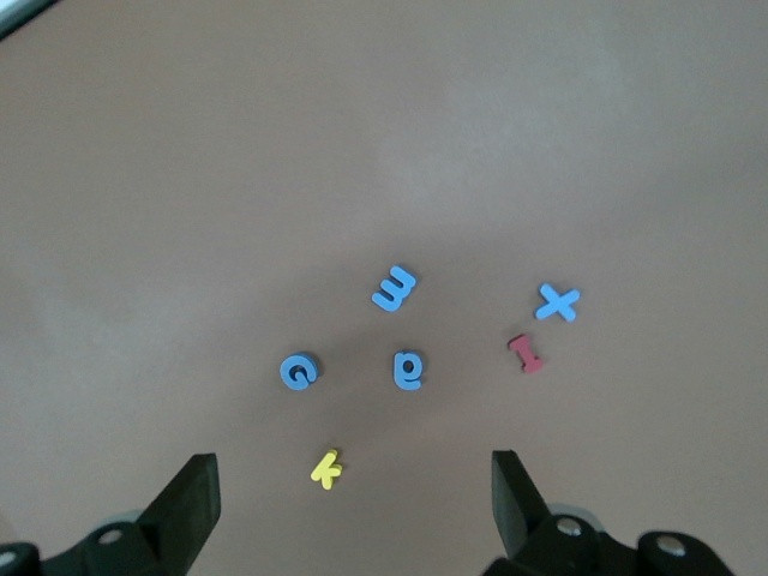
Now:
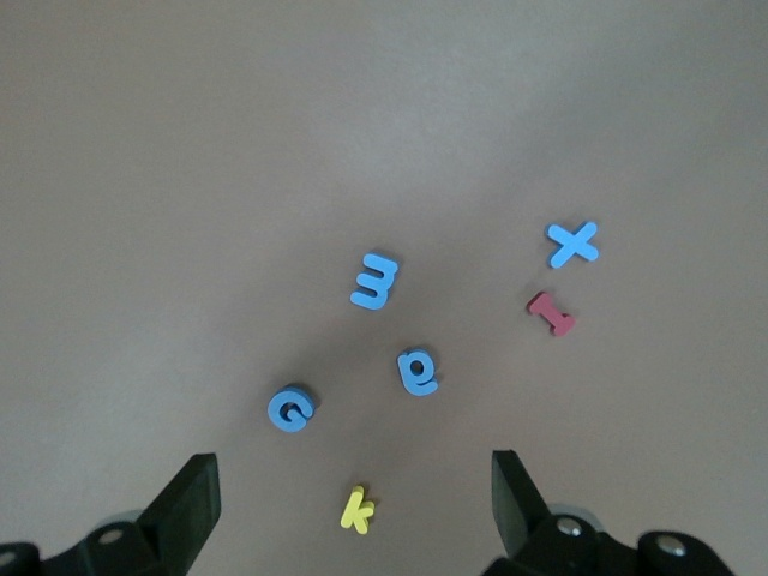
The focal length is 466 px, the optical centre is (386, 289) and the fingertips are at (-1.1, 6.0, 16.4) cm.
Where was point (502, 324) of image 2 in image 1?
[485, 351]
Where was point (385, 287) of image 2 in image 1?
[401, 296]
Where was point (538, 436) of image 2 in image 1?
[490, 446]
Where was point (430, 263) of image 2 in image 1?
[441, 286]
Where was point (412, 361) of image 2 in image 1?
[406, 361]
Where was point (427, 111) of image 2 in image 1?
[472, 169]
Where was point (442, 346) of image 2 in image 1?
[432, 355]
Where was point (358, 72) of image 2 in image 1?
[427, 125]
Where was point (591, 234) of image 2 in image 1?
[573, 300]
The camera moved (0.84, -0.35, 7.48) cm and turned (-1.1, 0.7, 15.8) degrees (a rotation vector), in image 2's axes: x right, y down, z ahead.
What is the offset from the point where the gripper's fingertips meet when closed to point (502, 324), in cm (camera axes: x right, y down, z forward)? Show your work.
In image 1: (485, 351)
Lens distortion: small, but the shift is too small to rely on once the turn is undone
Estimated depth ≈ 32.6 cm
Right of the camera = (x - centre x) × depth / focal length = (502 - 386) × 32.6 / 466 = 8.1 cm
Down from the camera = (y - centre y) × depth / focal length = (324 - 289) × 32.6 / 466 = 2.4 cm
From the fingertips = (right, down, depth) - fingertips = (8.1, 2.4, 32.6) - (-1.1, 6.0, 16.4) = (9.2, -3.6, 16.2) cm
Between the fingers? no
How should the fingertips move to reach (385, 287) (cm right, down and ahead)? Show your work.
In image 1: (401, 296)
Lens distortion: small
Corrected for the turn = (401, 296) rotated by (1.1, -0.7, -15.8) degrees = (395, 284)
Parallax in x = 395 - 385 = 10 px
Pixels from centre = 395 - 386 = 9 px
Depth = (focal length × move right - pixels from centre × move ahead) / parallax = (466 × 0.84 - 9 × 7.48) / 10 = (391.44 - 67.32) / 10 = 324.12 / 10 = 32.4 cm
Right of the camera = (x - centre x) × depth / focal length = (385 - 386) × 32.4 / 466 = -0.1 cm
Down from the camera = (y - centre y) × depth / focal length = (287 - 289) × 32.4 / 466 = -0.1 cm
From the fingertips = (right, down, depth) - fingertips = (-0.1, -0.1, 32.4) - (-1.1, 6.0, 16.4) = (1.0, -6.1, 16.0) cm
Between the fingers? no
